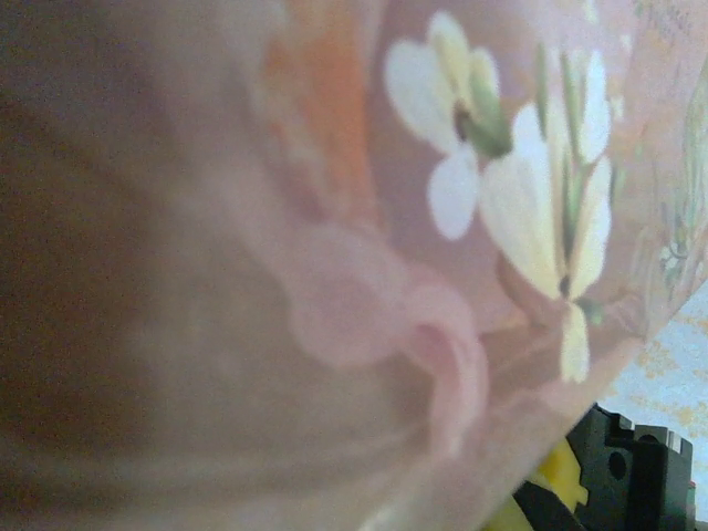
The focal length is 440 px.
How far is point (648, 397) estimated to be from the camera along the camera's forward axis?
23.94 inches

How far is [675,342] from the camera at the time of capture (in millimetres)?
562

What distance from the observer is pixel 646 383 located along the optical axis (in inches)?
23.78
